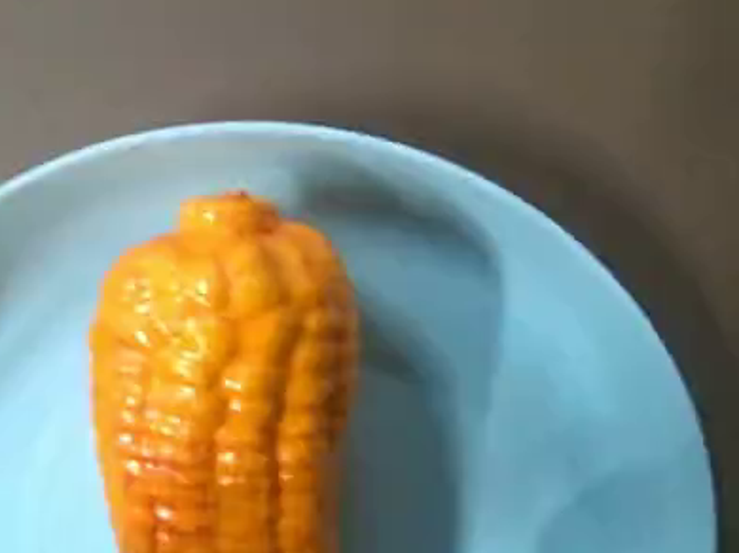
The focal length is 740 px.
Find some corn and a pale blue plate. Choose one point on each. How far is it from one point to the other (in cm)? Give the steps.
Corn: pixel (230, 478), depth ≈ 11.4 cm
Pale blue plate: pixel (576, 478), depth ≈ 16.4 cm
Gap in the image plane ≈ 7.0 cm
Depth gap = 16.4 - 11.4 = 5.0 cm
Straight-line distance = √(gap in the image plane² + depth gap²) = √(7.0² + 5.0²) = 8.6 cm
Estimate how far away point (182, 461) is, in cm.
11.3
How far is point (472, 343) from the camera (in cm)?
15.4
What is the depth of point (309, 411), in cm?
11.6
